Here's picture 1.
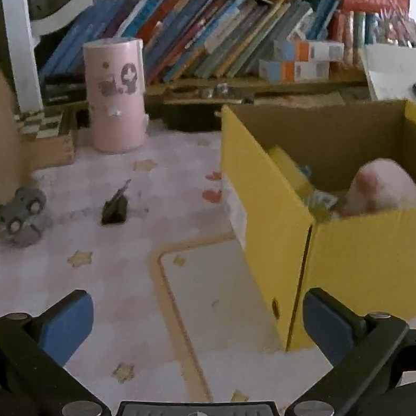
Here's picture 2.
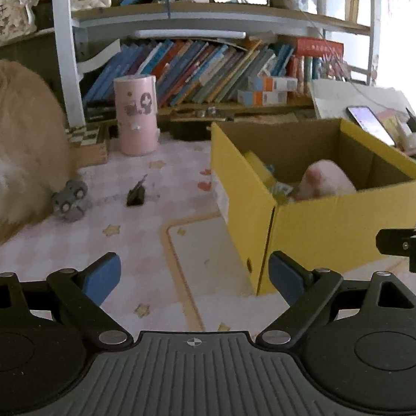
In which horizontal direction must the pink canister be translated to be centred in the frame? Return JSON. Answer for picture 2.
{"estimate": "right"}
